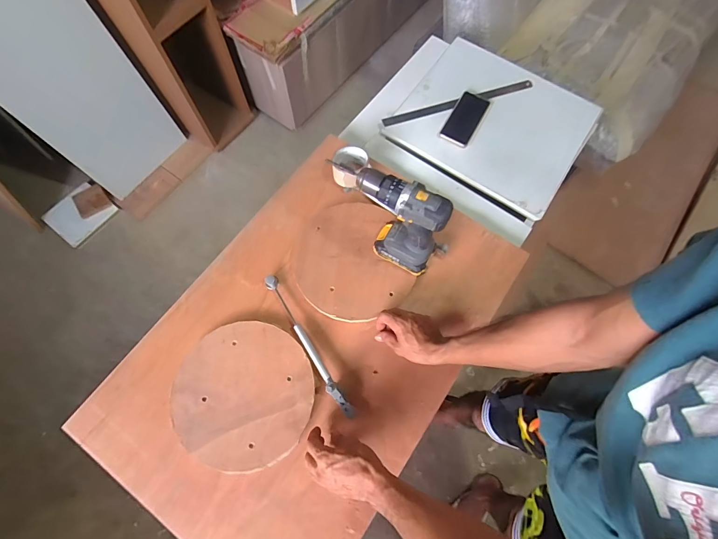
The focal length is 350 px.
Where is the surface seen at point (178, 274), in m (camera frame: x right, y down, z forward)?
(-0.698, 0.019, 1.347)

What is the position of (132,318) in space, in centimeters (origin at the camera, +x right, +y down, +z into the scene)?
(-84.0, 18.0, 128.8)

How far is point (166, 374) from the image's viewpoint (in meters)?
0.666

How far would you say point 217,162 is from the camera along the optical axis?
1499 mm

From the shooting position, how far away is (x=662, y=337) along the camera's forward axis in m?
0.302

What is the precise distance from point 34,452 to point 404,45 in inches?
87.82

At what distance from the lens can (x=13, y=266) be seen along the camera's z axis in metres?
1.306

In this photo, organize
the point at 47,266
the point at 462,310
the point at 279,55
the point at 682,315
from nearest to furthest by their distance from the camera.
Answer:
1. the point at 682,315
2. the point at 462,310
3. the point at 279,55
4. the point at 47,266

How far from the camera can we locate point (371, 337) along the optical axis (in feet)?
2.264

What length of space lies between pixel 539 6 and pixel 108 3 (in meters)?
1.374

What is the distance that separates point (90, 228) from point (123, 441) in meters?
1.067

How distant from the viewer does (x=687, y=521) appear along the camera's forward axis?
0.256m

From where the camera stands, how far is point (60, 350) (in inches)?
49.02

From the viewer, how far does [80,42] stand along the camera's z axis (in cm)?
108.3

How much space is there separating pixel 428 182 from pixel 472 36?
0.662m

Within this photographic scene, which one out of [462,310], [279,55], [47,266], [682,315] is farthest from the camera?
[47,266]

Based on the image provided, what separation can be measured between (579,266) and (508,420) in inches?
39.11

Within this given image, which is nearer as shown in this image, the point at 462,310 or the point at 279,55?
the point at 462,310

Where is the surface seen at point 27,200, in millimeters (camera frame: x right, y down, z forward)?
(-1265, -264, 1326)

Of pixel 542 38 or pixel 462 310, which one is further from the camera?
pixel 542 38

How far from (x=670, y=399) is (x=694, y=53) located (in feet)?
5.331

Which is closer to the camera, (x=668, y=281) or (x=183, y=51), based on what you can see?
(x=668, y=281)

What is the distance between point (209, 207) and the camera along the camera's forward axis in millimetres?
1442
